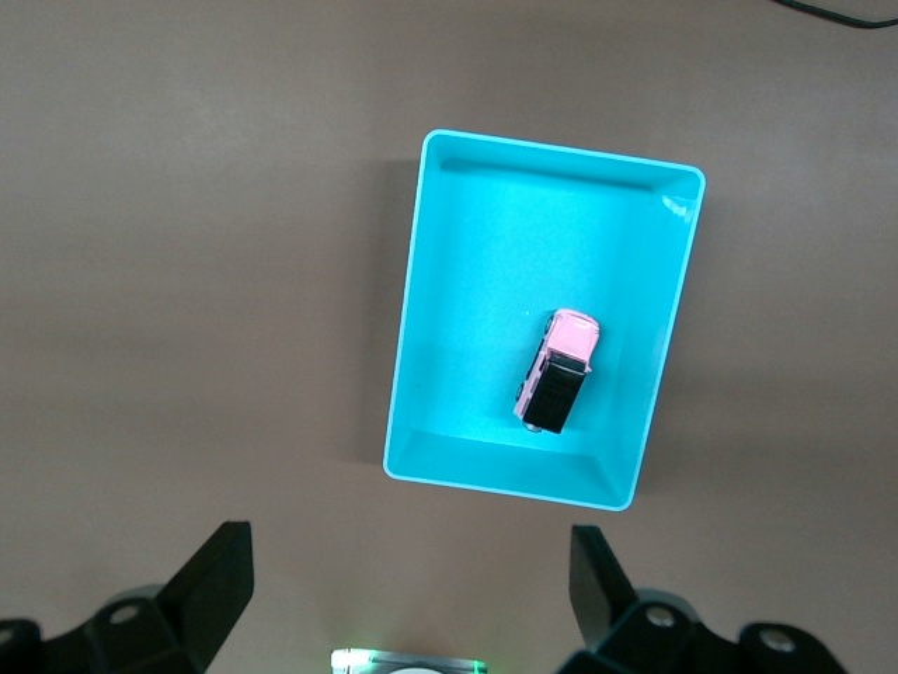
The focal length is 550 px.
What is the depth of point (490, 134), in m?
0.549
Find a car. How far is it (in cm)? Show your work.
Pixel: (559, 368)
Edge pixels: (533, 430), (582, 313)
Apparent span = √((582 - 533)² + (430 - 313)²) = 127 px
Actual span ≈ 12.9 cm
Distance from the camera = focal length · actual span / apparent span = 550 · 12.9 / 127 = 55.9 cm
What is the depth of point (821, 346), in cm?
57.8
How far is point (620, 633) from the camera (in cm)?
10.1
